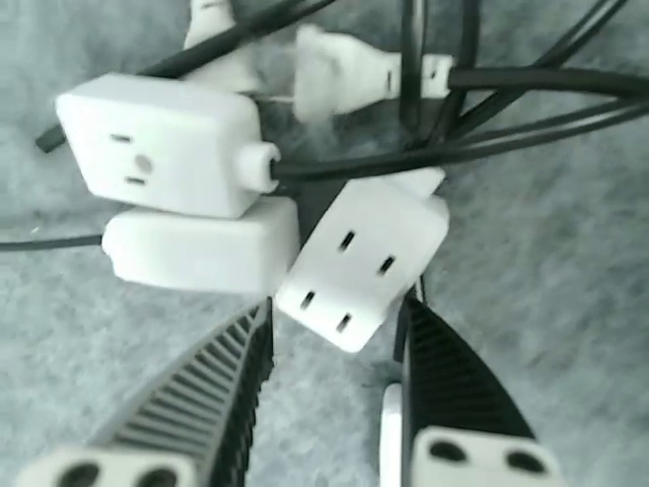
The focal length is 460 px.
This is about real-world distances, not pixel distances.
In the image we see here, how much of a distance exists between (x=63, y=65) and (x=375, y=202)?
107 millimetres

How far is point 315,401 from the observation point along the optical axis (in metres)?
0.162

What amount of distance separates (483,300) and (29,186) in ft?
0.510

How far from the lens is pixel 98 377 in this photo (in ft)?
0.587

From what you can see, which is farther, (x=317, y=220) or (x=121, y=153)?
(x=317, y=220)

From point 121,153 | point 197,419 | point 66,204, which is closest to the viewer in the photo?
point 197,419

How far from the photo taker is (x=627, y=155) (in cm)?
11.9

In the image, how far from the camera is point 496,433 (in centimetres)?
8.0

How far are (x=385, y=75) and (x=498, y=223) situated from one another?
0.052m

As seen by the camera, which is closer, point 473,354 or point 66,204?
point 473,354

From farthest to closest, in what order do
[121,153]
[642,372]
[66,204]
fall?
1. [66,204]
2. [642,372]
3. [121,153]

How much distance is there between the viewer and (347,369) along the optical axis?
0.156 meters

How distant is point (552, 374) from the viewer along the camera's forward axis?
0.142 meters

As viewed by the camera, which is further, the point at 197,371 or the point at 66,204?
the point at 66,204

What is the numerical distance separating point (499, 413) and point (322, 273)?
57 mm

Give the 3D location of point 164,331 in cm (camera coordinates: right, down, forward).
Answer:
(-5.7, 3.1, 16.6)

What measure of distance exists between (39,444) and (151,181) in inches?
6.04

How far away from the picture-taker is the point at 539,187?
4.96 inches

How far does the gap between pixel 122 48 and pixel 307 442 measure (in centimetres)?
14.6

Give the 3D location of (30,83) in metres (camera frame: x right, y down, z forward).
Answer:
(-0.093, -0.051, 0.147)

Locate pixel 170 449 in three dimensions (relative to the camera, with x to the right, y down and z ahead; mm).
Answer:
(-25, 34, 77)

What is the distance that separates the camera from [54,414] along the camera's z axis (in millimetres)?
190

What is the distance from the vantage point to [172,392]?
0.295ft
